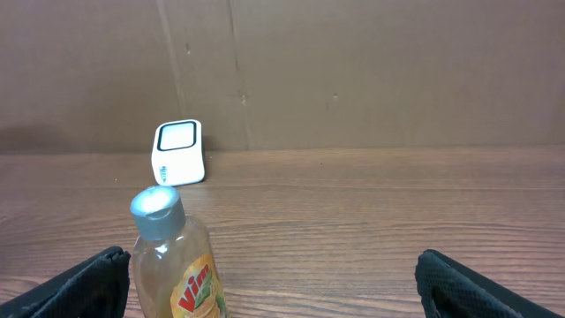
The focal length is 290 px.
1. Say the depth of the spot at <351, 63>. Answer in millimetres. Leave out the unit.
549
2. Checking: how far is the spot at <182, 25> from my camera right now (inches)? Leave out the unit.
22.2
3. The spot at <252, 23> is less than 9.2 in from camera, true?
nope
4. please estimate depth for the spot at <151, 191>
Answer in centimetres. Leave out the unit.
18.7
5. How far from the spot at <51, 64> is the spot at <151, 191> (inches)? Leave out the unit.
26.7
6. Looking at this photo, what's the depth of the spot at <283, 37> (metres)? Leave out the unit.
0.548
